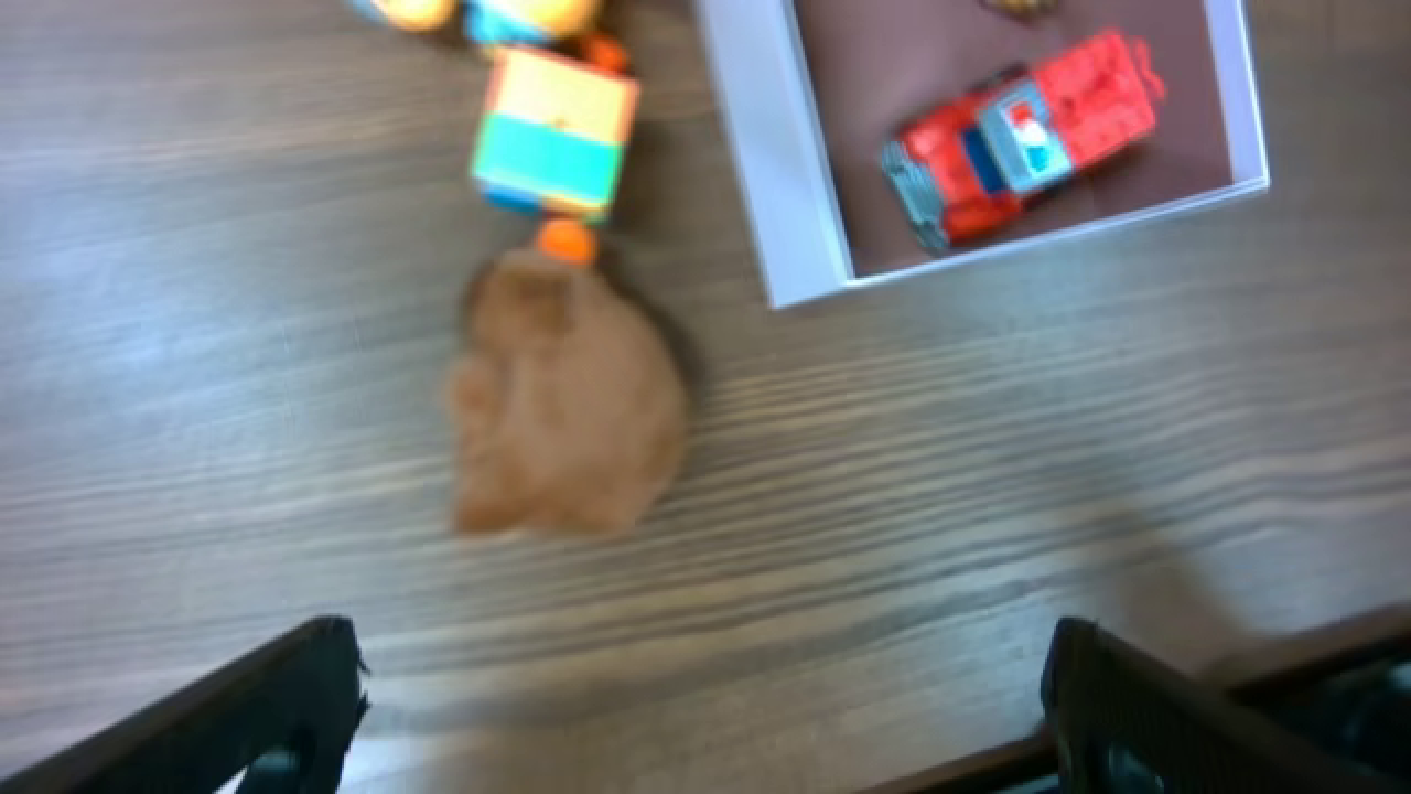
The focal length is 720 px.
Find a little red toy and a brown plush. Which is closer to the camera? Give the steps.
Little red toy: at (1006, 142), depth ~ 28.5 cm
Brown plush: at (565, 389), depth ~ 25.6 cm
Comparison: 25.6 < 28.5
Closer: brown plush
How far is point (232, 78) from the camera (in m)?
0.292
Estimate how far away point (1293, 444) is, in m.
0.401
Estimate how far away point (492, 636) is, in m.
0.320
